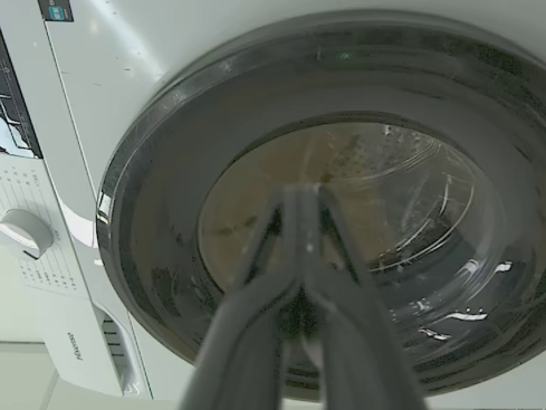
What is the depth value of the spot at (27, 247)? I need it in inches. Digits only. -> 22.2
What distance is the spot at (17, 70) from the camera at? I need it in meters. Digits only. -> 0.447
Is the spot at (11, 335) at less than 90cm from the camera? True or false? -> false
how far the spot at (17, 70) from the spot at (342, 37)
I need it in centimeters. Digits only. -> 26.5
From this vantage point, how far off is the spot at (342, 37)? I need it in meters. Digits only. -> 0.368
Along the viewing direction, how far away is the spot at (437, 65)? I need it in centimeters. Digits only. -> 37.9
